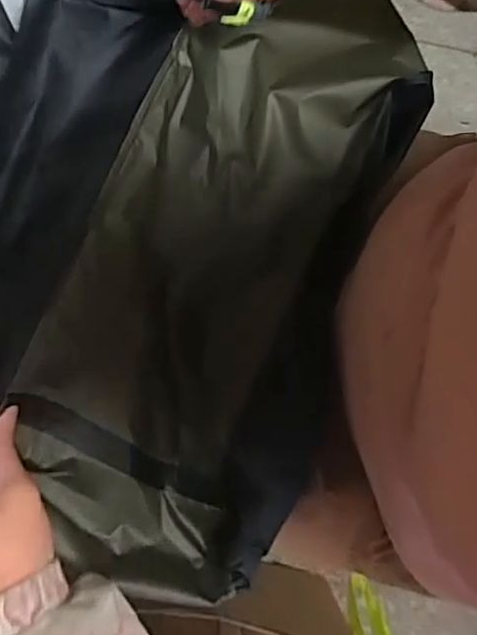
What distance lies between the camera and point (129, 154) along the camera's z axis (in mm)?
416

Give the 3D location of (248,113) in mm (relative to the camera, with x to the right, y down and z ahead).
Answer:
(8, -185, 500)

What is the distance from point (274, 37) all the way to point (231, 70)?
52 mm

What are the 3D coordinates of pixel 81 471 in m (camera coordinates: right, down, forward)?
(-0.115, 0.103, 0.442)

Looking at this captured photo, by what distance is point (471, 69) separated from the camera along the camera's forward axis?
1256mm

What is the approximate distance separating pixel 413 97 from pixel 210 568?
40.3 cm

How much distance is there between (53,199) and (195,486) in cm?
25.2

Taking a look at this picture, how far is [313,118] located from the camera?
48.7 cm

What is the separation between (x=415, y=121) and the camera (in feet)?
1.60

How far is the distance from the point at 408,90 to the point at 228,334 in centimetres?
25.1

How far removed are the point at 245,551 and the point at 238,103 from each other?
358mm

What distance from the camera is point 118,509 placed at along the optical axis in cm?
46.1

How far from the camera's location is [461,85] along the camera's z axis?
1.26 meters

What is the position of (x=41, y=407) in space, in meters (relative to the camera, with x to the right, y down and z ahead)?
(-0.137, 0.056, 0.410)

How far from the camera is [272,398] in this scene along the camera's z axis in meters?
0.48

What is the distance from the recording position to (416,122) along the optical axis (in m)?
0.49

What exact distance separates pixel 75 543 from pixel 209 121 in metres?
0.34

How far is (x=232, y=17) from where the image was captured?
0.41 metres
